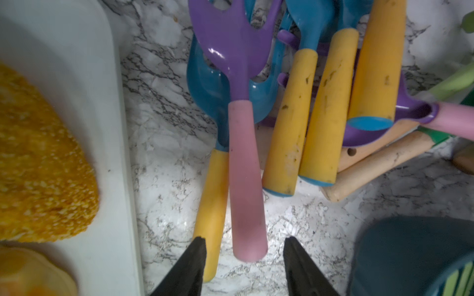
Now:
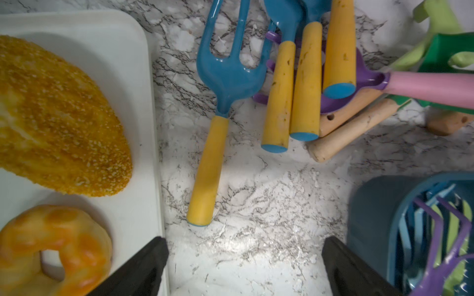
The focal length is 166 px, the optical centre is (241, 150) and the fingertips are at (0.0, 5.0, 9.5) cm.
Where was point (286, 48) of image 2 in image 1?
[305, 59]
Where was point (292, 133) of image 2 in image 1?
[302, 176]
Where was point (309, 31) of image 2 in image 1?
[341, 42]
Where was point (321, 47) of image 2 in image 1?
[354, 63]
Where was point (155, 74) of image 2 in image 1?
[126, 76]
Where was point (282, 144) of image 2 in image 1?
[289, 192]
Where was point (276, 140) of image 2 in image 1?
[281, 187]
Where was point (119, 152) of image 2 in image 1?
[76, 188]
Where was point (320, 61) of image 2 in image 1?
[350, 84]
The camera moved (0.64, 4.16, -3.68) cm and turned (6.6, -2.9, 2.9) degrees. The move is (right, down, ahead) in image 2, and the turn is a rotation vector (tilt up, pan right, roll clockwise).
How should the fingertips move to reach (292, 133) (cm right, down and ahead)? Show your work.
Match in image 1: (302, 176)
Lens distortion: small
Corrected for the turn = (302, 176) rotated by (-6.6, 2.9, -2.9) degrees = (315, 193)
Shift in y = 193 - 133 = 60 px
Pixels from centre = 193 - 150 = 43 px
Depth = (focal length * move down - pixels from centre * move ahead) / shift = (166 * 4.16 - 43 * (-3.68)) / 60 = (690.56 - (-158.24)) / 60 = 848.8 / 60 = 14.1 cm
Right of the camera = (x - centre x) * depth / focal length = (292 - 241) * 14.1 / 166 = 4.3 cm
Down from the camera = (y - centre y) * depth / focal length = (133 - 150) * 14.1 / 166 = -1.4 cm
Offset = (right, down, depth) - fingertips = (4.3, -1.4, 14.1) - (0.0, 5.0, 9.5) = (4.3, -6.4, 4.6) cm
Between the fingers? no
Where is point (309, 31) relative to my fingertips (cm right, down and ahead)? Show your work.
Match in image 1: (341, 42)
Lens distortion: small
Corrected for the turn = (341, 42) rotated by (-6.6, 2.9, -2.9) degrees = (341, 60)
Shift in x = 341 - 309 = 32 px
Pixels from centre = 341 - 241 = 100 px
Depth = (focal length * move right - pixels from centre * move ahead) / shift = (166 * 0.64 - 100 * (-3.68)) / 32 = (106.24 - (-368)) / 32 = 474.24 / 32 = 14.8 cm
Right of the camera: about 6.1 cm
Down from the camera: about -10.0 cm
Offset = (right, down, depth) - fingertips = (6.1, -10.0, 14.8) - (0.0, 5.0, 9.5) = (6.1, -15.0, 5.3) cm
Between the fingers? no
